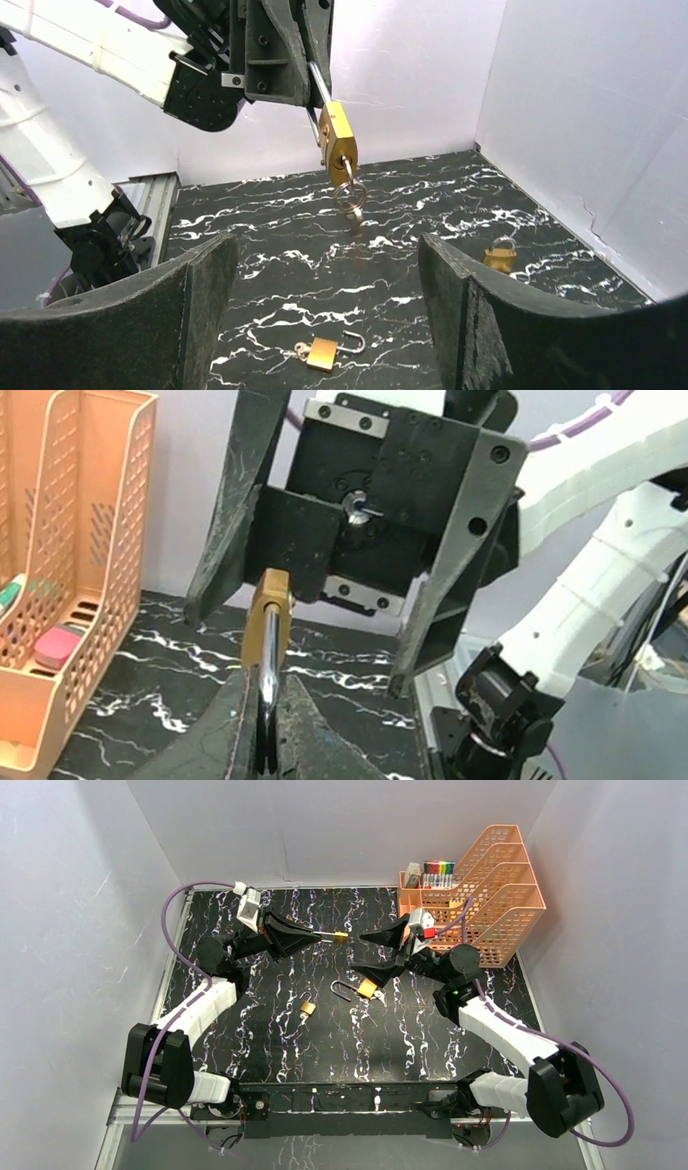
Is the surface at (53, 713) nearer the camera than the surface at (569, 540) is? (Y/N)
Y.

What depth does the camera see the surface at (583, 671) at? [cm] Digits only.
90.6

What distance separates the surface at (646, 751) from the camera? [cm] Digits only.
79.0

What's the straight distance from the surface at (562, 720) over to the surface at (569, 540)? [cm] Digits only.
23.9

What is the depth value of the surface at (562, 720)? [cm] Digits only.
79.5

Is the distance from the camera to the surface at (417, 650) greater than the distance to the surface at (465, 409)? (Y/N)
N.

